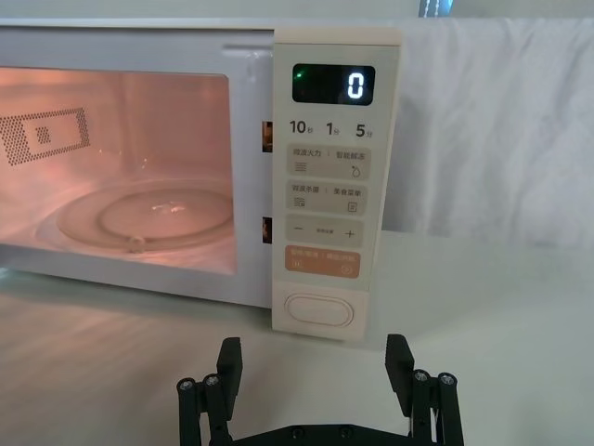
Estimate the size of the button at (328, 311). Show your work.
Physical size ≈ 5.6 cm
Opposite edges: (285, 306), (353, 314)
Size in the image = √((353 − 285)² + (314 − 306)²) = 68 px
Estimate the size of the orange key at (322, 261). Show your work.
Physical size ≈ 5.9 cm
Opposite edges: (285, 257), (360, 266)
Size in the image = √((360 − 285)² + (266 − 257)²) = 76 px
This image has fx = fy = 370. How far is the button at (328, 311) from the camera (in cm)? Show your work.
Depth = focal length × physical size ÷ size in the image = 370 × 5.6 ÷ 68 = 30.5 cm
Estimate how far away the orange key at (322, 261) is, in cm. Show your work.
Depth = focal length × physical size ÷ size in the image = 370 × 5.9 ÷ 76 = 28.7 cm
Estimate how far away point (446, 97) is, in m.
0.551
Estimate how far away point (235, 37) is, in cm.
23.6
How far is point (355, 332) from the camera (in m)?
0.307
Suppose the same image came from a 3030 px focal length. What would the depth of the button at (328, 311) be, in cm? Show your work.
Depth = focal length × physical size ÷ size in the image = 3030 × 5.6 ÷ 68 = 249.5 cm
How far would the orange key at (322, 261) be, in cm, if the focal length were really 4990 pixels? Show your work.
Depth = focal length × physical size ÷ size in the image = 4990 × 5.9 ÷ 76 = 387.4 cm
